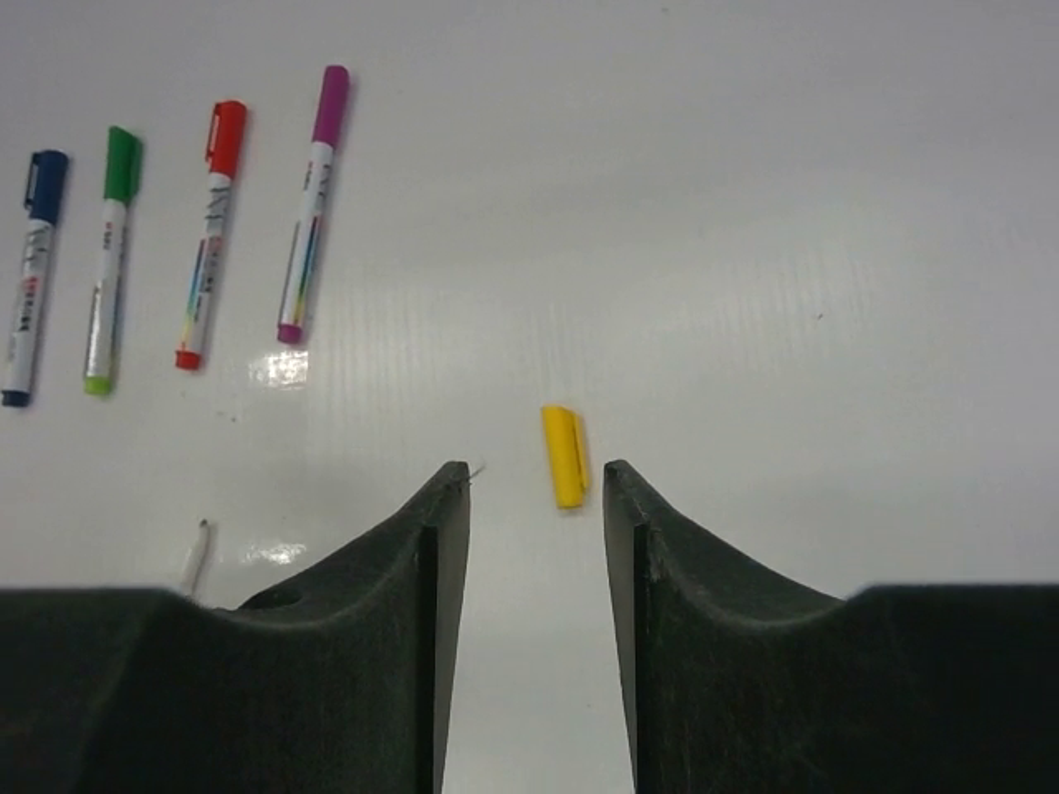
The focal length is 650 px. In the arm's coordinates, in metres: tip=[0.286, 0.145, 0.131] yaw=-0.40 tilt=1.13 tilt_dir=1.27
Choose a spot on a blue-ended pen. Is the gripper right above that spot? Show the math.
Blue-ended pen: pixel (45, 181)
Spot straight below the gripper: (599, 510)
Gap right in the picture ≈ -0.289 m
Gap up in the picture ≈ 0.175 m
Picture right, in the arm's axes = (cos(yaw), sin(yaw)) = (cos(-0.40), sin(-0.40)) = (0.921, -0.389)
Picture up, in the arm's axes = (-sin(yaw), cos(yaw)) = (0.389, 0.921)
Move = gap right · picture right + gap up · picture up = -0.289 · (0.921, -0.389) + 0.175 · (0.389, 0.921) = (-0.198, 0.274) m
New position = tip + move = (0.286, 0.145) + (-0.198, 0.274) = (0.088, 0.419) m
Distance to move = √((-0.198)² + 0.274²) = 0.338 m
Lined up (within 0.02 m)? 0.338 ≥ 0.02, so no
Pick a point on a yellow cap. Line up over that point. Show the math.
Yellow cap: pixel (565, 434)
Spot straight below the gripper: (599, 510)
Gap right in the picture ≈ -0.012 m
Gap up in the picture ≈ 0.029 m
Picture right, in the arm's axes = (cos(yaw), sin(yaw)) = (cos(-0.40), sin(-0.40)) = (0.921, -0.389)
Picture up, in the arm's axes = (-sin(yaw), cos(yaw)) = (0.389, 0.921)
Move = gap right · picture right + gap up · picture up = -0.012 · (0.921, -0.389) + 0.029 · (0.389, 0.921) = (0.000, 0.031) m
New position = tip + move = (0.286, 0.145) + (0.000, 0.031) = (0.286, 0.176) m
Distance to move = √(0.000² + 0.031²) = 0.031 m
Already lined up (within 0.02 m)? 0.031 ≥ 0.02, so no
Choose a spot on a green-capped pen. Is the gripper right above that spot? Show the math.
Green-capped pen: pixel (123, 144)
Spot straight below the gripper: (599, 510)
Gap right in the picture ≈ -0.242 m
Gap up in the picture ≈ 0.191 m
Picture right, in the arm's axes = (cos(yaw), sin(yaw)) = (cos(-0.40), sin(-0.40)) = (0.921, -0.389)
Picture up, in the arm's axes = (-sin(yaw), cos(yaw)) = (0.389, 0.921)
Move = gap right · picture right + gap up · picture up = -0.242 · (0.921, -0.389) + 0.191 · (0.389, 0.921) = (-0.149, 0.270) m
New position = tip + move = (0.286, 0.145) + (-0.149, 0.270) = (0.137, 0.415) m
Distance to move = √((-0.149)² + 0.270²) = 0.308 m
Lined up (within 0.02 m)? 0.308 ≥ 0.02, so no
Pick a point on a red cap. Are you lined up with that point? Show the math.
Red cap: pixel (229, 114)
Spot straight below the gripper: (599, 510)
Gap right in the picture ≈ -0.180 m
Gap up in the picture ≈ 0.198 m
Picture right, in the arm's axes = (cos(yaw), sin(yaw)) = (cos(-0.40), sin(-0.40)) = (0.921, -0.389)
Picture up, in the arm's axes = (-sin(yaw), cos(yaw)) = (0.389, 0.921)
Move = gap right · picture right + gap up · picture up = -0.180 · (0.921, -0.389) + 0.198 · (0.389, 0.921) = (-0.089, 0.252) m
New position = tip + move = (0.286, 0.145) + (-0.089, 0.252) = (0.197, 0.397) m
Distance to move = √((-0.089)² + 0.252²) = 0.267 m
Lined up (within 0.02 m)? 0.267 ≥ 0.02, so no
